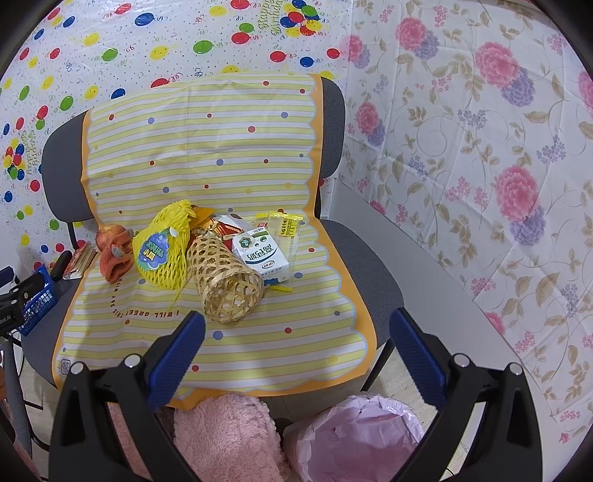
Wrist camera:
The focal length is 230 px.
Please compute the straight-line distance between the grey ledge at x=426, y=282 and the milk carton at x=265, y=256.
Options: 27.9 centimeters | 46.9 centimeters
Answer:
46.9 centimeters
the camera and the grey ledge at x=426, y=282 more than 110 centimeters apart?
Options: No | Yes
Answer:
No
Distance of the blue tag at x=163, y=252 relative to the spot at pixel x=196, y=276?
Options: 8.3 centimeters | 16.5 centimeters | 32.6 centimeters | 64.6 centimeters
Answer:
8.3 centimeters
What distance is the red packet at x=224, y=228 from the camera at?
Options: 28.7 centimeters | 44.8 centimeters
Answer:
44.8 centimeters
Is it more than 80 centimeters from the camera to the pink-lined bin at x=356, y=441?
Options: Yes | No
Answer:
No
From the camera, how far is the milk carton at x=265, y=256?
Options: 23.8 centimeters | 37.5 centimeters
Answer:
37.5 centimeters
Verify: the spot at pixel x=321, y=122 has smaller depth from the camera than the blue tag at x=163, y=252.
Options: No | Yes
Answer:
No
